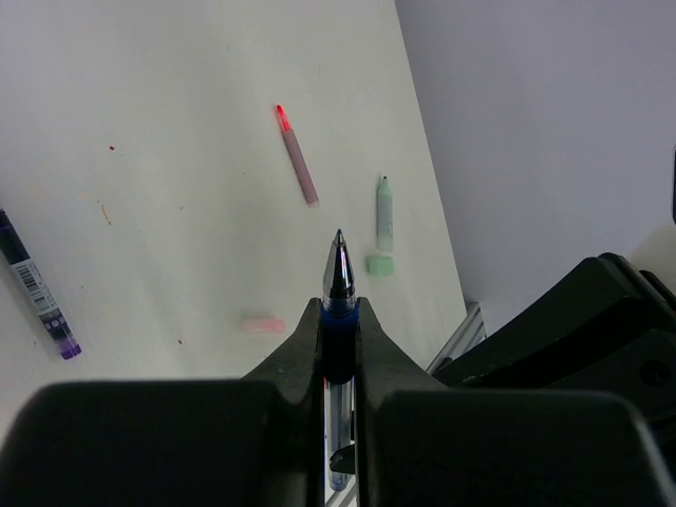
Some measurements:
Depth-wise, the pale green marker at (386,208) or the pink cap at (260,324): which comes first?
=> the pink cap
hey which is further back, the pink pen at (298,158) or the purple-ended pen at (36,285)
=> the pink pen
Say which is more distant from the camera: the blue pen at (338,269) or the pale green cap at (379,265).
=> the pale green cap
